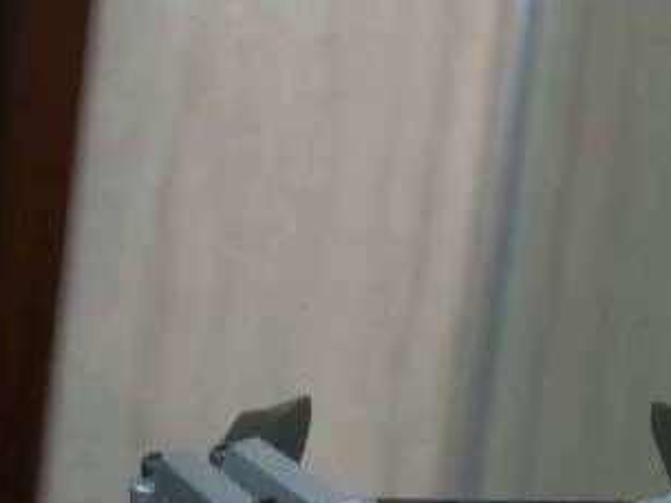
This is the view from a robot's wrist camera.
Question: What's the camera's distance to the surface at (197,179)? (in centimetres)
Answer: It's about 77.0 centimetres away.

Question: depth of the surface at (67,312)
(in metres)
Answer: 0.727 metres or so.

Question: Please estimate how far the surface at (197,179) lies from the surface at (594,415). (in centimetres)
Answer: Straight line: 48.5 centimetres.

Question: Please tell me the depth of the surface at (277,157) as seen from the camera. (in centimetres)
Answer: It's about 80.9 centimetres away.

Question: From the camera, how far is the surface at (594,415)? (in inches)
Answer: Roughly 31.9 inches.

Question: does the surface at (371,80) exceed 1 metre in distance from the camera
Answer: no

